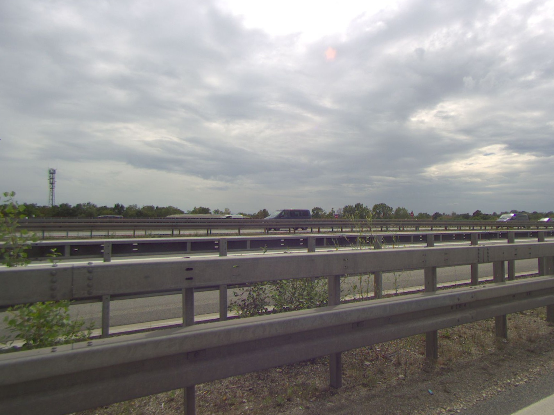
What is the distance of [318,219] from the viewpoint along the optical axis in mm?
28112

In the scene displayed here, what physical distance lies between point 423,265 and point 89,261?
3582 mm

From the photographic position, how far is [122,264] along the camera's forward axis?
894 cm

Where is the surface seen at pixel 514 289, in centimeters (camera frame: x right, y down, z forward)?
(277, 92, 403)

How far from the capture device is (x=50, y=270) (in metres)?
8.09

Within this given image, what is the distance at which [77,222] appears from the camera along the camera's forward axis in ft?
58.2

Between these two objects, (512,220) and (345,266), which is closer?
(345,266)

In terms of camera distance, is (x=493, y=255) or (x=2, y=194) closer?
(x=2, y=194)

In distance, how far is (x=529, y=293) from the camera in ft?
13.1

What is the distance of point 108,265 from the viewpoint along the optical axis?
888 centimetres

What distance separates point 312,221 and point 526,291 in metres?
20.2

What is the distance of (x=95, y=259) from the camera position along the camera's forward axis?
12.3 feet

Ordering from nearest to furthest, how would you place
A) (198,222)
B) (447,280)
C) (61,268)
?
(447,280) < (61,268) < (198,222)

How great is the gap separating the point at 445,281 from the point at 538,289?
10.2 feet

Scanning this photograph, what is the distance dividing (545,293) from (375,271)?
2.35 m

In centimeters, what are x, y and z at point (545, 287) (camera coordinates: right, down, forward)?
(338, 97, 434)

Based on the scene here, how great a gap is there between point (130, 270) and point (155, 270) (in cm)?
64

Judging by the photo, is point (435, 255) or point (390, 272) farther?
point (390, 272)

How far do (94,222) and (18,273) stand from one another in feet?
36.6

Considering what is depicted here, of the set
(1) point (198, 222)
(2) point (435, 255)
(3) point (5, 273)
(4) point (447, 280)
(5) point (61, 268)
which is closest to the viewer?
(2) point (435, 255)

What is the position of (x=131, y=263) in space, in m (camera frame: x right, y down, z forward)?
(-3.68, 1.36, 9.08)

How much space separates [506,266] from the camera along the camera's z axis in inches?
298

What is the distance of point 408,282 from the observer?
24.3ft
